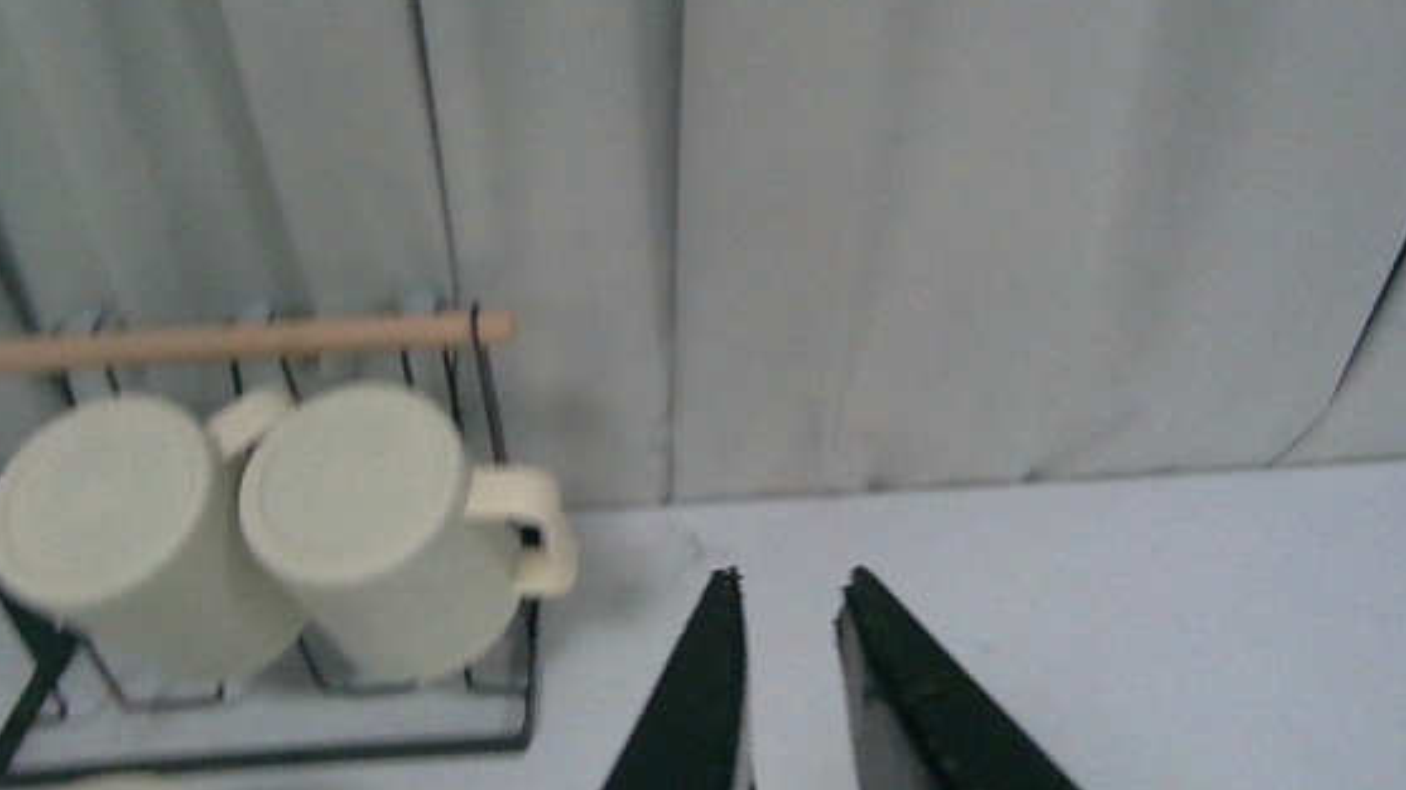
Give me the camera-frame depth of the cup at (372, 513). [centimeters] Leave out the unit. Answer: 32.3
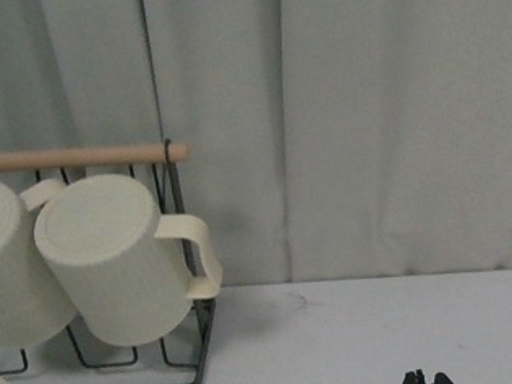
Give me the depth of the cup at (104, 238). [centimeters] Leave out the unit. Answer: 38.7
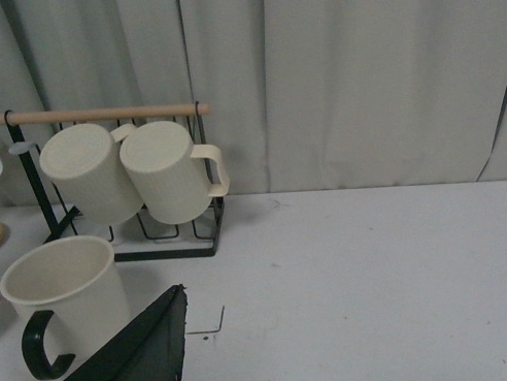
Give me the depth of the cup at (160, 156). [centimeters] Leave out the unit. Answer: 42.1
